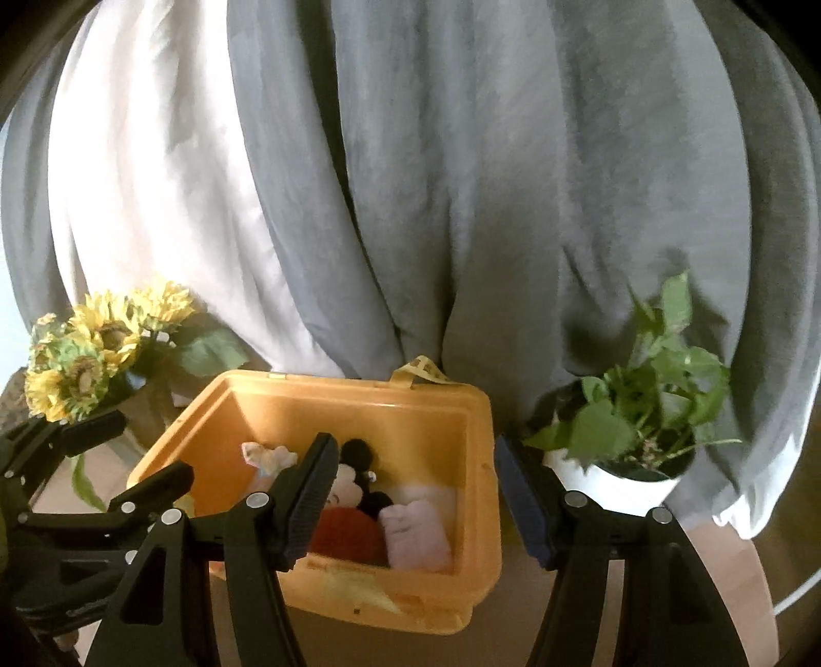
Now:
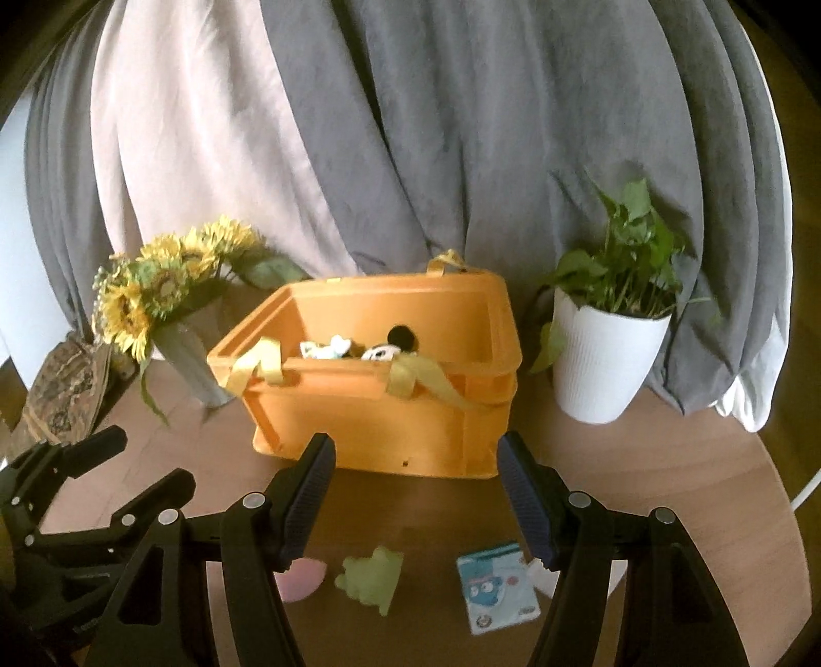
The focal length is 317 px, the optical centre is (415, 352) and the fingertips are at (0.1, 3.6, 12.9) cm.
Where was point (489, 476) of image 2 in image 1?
[452, 632]
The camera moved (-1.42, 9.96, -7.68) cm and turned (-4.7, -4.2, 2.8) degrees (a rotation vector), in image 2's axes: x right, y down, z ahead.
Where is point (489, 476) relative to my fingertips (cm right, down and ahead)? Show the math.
In image 1: (452, 632)
Lens distortion: too large to triangulate
Depth by eye: about 28.3 cm
Right of the camera: about 7.1 cm
Down from the camera: about 11.9 cm
From the fingertips = (right, down, depth) - fingertips = (7.1, 11.9, 28.3) - (0.1, 3.6, 12.9) = (7.0, 8.3, 15.4) cm
Between the fingers? no
